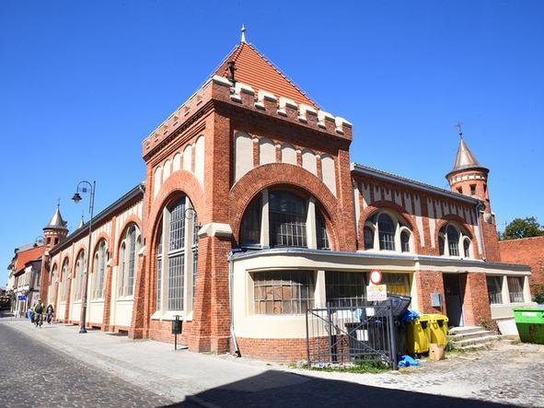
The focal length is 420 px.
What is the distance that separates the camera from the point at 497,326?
17.6 meters

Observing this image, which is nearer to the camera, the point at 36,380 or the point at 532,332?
the point at 36,380

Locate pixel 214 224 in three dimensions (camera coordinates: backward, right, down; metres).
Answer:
(-13.79, -1.86, 0.66)

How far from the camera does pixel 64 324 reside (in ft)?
108

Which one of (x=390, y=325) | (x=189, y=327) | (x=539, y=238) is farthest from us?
(x=539, y=238)

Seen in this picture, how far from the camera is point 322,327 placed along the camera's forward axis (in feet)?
40.8

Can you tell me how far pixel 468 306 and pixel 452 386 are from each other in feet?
32.9

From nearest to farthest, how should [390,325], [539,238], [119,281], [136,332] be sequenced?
1. [390,325]
2. [136,332]
3. [119,281]
4. [539,238]

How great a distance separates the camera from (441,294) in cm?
1603

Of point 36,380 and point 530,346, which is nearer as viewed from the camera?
point 36,380

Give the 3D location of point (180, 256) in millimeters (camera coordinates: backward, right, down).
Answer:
(-16896, -3643, 2096)

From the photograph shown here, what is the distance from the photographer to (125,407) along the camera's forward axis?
6.86 m

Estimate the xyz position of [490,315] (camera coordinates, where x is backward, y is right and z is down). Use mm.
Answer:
(-17645, 9177, 4683)

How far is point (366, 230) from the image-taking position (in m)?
20.0

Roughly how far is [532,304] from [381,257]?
11350 millimetres

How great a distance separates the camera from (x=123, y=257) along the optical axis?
79.0 feet

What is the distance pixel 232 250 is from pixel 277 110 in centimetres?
598

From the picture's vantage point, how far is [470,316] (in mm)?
17015

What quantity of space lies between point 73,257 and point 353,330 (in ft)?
103

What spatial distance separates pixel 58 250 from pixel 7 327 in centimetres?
1383

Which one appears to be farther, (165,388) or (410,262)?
(410,262)

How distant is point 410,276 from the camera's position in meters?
15.8

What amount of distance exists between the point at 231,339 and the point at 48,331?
17.5 m
